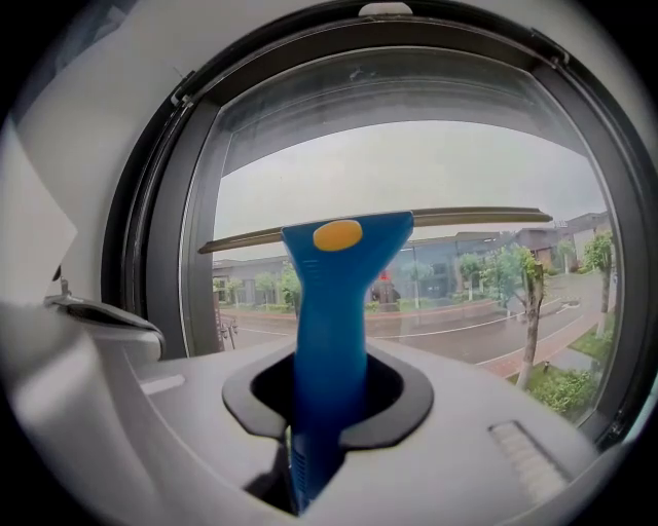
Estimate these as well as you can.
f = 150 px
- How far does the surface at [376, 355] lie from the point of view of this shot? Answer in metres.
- 0.068 m
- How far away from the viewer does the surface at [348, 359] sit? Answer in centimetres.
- 6.6 cm
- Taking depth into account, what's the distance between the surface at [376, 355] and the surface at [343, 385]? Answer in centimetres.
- 2.1 cm
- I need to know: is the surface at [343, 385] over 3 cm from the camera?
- Yes
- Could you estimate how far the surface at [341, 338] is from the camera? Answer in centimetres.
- 7.1 cm
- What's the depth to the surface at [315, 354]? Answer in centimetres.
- 6.8 cm
